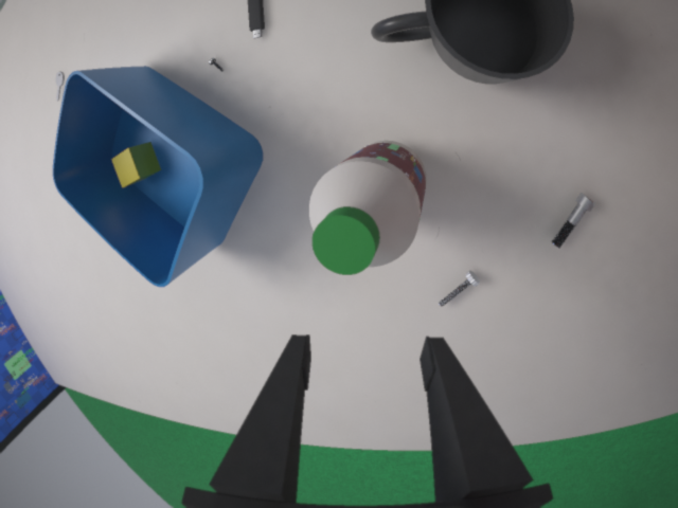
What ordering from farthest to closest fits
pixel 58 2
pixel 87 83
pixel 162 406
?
pixel 162 406 → pixel 58 2 → pixel 87 83

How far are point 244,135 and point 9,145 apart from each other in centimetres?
54.9

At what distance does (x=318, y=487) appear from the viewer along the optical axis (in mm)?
2160

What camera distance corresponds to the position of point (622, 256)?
23.6cm

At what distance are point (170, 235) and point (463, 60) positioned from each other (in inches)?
12.09

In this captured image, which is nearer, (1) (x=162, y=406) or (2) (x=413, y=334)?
(2) (x=413, y=334)

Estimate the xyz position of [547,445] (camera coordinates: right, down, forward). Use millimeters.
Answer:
(1089, 1000, 1408)

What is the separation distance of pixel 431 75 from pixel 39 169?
57.6 cm

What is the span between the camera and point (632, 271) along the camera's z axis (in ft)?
0.777

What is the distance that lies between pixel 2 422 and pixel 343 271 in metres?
1.205

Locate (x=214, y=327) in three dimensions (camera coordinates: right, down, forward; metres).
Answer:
(-0.155, 0.092, 0.411)

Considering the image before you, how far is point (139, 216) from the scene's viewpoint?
322 mm

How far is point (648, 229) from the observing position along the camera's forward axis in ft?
0.714

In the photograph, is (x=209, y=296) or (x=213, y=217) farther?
(x=209, y=296)

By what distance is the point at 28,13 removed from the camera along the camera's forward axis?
0.940 feet

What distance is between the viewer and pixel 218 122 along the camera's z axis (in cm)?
27.0

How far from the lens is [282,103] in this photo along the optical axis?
268 mm

